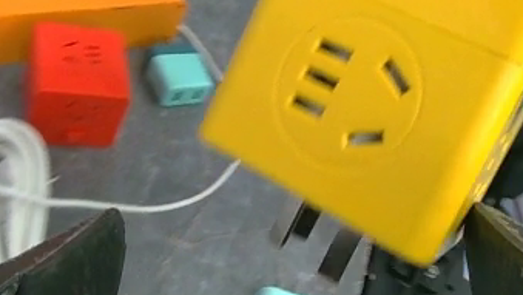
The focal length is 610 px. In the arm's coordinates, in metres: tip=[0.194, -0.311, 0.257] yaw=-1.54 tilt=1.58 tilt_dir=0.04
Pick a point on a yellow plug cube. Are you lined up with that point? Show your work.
Yellow plug cube: pixel (374, 90)
Going straight down, the gripper lands at: (292, 223)
Gap right in the image ≈ -0.002 m
Gap up in the image ≈ 0.005 m
Image right, in the arm's axes = (cos(yaw), sin(yaw)) = (cos(-1.54), sin(-1.54)) = (0.031, -1.000)
Image up, in the arm's axes = (-sin(yaw), cos(yaw)) = (1.000, 0.031)
Move = gap right · image right + gap up · image up = -0.002 · (0.031, -1.000) + 0.005 · (1.000, 0.031) = (0.005, 0.002) m
Target = tip + move = (0.194, -0.311) + (0.005, 0.002) = (0.199, -0.309) m
Distance to move = √(0.005² + 0.002²) = 0.005 m
Lined up (within 0.02 m)? 0.005 < 0.02, so yes
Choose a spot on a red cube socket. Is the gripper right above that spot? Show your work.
Red cube socket: pixel (79, 67)
Going straight down, the gripper lands at: (292, 223)
Gap right in the image ≈ -0.072 m
Gap up in the image ≈ 0.208 m
Image right, in the arm's axes = (cos(yaw), sin(yaw)) = (cos(-1.54), sin(-1.54)) = (0.031, -1.000)
Image up, in the arm's axes = (-sin(yaw), cos(yaw)) = (1.000, 0.031)
Move = gap right · image right + gap up · image up = -0.072 · (0.031, -1.000) + 0.208 · (1.000, 0.031) = (0.206, 0.078) m
Target = tip + move = (0.194, -0.311) + (0.206, 0.078) = (0.400, -0.233) m
Distance to move = √(0.206² + 0.078²) = 0.220 m
Lined up (within 0.02 m)? 0.220 ≥ 0.02, so no
